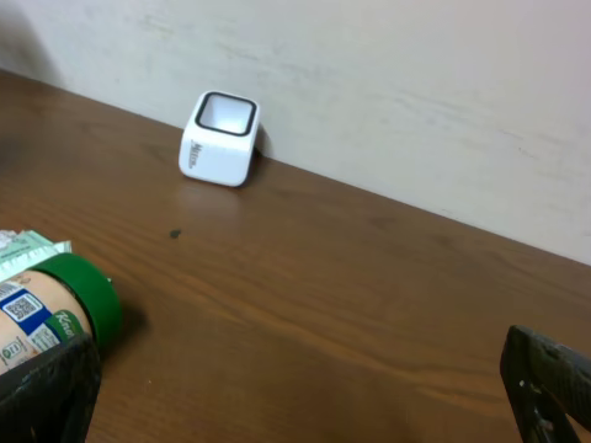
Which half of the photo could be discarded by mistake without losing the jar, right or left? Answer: right
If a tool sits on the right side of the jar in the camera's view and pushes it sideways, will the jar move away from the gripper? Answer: yes
